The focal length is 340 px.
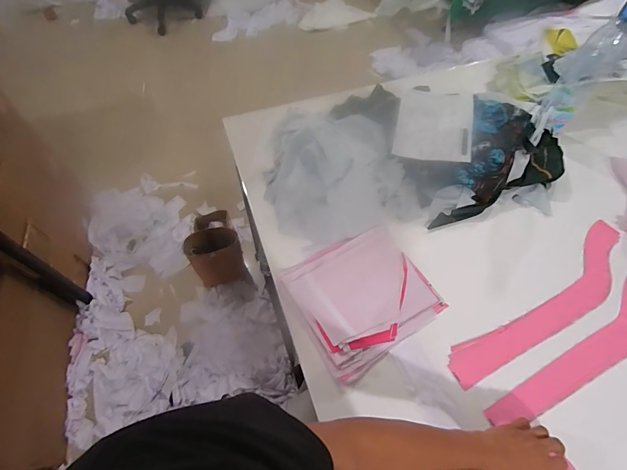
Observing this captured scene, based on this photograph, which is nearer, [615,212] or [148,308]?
[615,212]

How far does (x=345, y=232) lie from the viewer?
790 millimetres

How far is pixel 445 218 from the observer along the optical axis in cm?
81.4

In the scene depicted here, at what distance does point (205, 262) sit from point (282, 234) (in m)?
0.758

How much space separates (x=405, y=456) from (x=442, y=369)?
24.1 cm

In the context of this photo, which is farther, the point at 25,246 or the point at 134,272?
the point at 134,272

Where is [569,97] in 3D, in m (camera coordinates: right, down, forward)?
(0.675, -0.362, 0.895)

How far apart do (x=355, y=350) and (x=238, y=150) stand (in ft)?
2.270

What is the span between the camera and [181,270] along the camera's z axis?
168.9cm

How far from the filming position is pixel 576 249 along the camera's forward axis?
2.543ft

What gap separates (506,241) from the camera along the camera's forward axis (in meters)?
0.745

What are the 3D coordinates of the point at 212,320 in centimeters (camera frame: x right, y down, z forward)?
(-46.6, 39.5, 155.7)

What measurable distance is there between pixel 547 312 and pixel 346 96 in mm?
768

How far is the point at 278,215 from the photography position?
80.8cm

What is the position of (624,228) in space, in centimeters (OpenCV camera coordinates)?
(73.7, -1.5, 80.3)

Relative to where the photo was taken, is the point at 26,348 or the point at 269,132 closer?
the point at 269,132

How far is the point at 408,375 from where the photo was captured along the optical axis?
0.639m

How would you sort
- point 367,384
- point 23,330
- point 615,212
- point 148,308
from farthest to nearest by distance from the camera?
point 148,308, point 23,330, point 615,212, point 367,384

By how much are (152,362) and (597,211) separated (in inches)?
63.77

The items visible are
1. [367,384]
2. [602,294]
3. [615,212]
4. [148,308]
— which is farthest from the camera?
[148,308]

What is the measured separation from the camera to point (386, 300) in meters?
0.703

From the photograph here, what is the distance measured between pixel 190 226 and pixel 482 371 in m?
1.506

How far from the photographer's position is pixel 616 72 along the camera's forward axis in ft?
3.206
